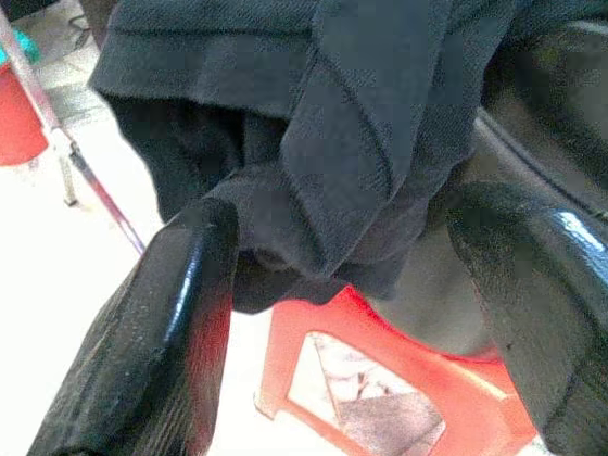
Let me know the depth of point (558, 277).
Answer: 68 mm
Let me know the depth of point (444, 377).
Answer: 355 mm
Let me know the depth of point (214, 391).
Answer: 73 mm
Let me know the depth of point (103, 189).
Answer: 739 mm
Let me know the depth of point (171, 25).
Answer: 119 mm
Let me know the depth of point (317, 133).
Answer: 110 mm
